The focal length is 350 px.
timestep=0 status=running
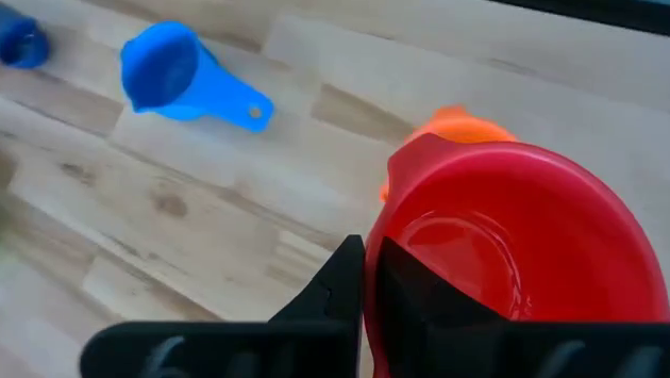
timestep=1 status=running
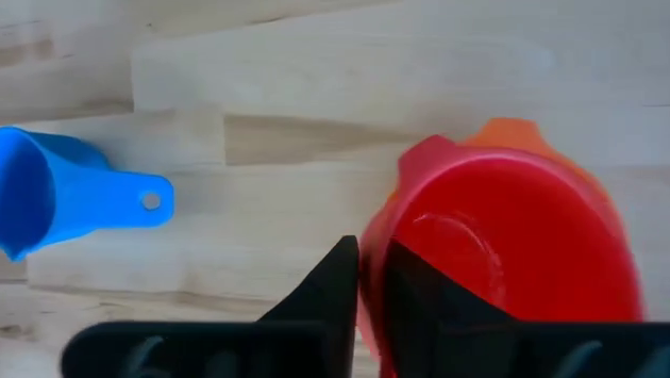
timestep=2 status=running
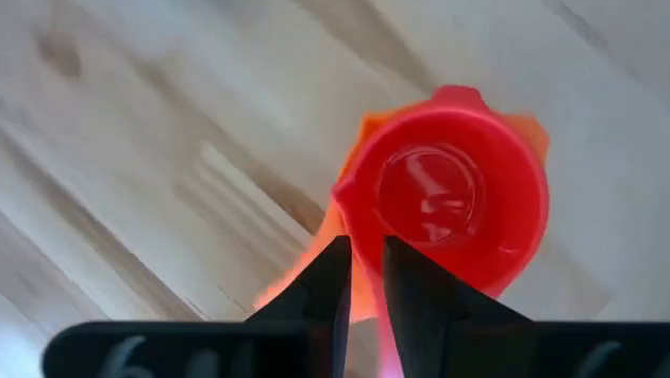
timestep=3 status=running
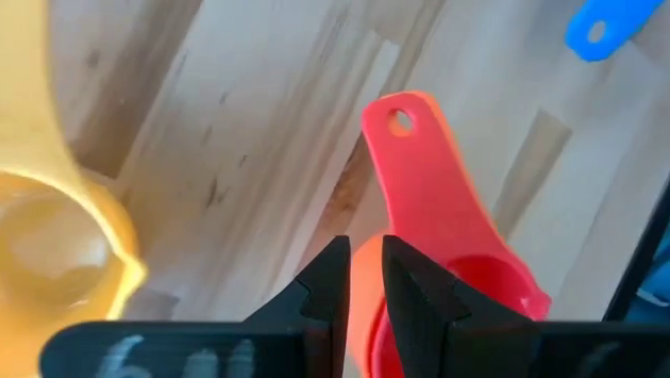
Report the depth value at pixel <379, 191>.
about 17.9 cm
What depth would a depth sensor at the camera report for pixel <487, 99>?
about 19.1 cm
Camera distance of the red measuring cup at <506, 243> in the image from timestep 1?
about 13.5 cm
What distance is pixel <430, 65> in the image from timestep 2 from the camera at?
about 18.9 cm
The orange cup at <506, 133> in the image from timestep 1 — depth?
about 16.6 cm
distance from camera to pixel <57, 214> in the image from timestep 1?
about 19.7 cm
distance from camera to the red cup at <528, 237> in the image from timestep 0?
about 12.7 cm
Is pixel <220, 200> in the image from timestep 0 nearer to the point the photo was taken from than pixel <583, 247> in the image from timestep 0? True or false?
false
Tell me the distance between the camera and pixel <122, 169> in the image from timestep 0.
about 33.4 cm
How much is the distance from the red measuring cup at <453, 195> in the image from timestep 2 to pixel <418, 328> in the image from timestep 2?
about 10.0 cm
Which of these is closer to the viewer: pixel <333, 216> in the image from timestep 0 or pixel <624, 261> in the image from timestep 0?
pixel <624, 261> in the image from timestep 0
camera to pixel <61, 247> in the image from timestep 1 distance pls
about 26.5 cm
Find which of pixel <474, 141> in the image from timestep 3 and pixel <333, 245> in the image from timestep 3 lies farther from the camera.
pixel <474, 141> in the image from timestep 3
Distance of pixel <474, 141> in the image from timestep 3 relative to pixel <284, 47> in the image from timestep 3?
about 11.3 cm
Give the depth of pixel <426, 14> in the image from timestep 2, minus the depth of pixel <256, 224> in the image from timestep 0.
-10.0 cm
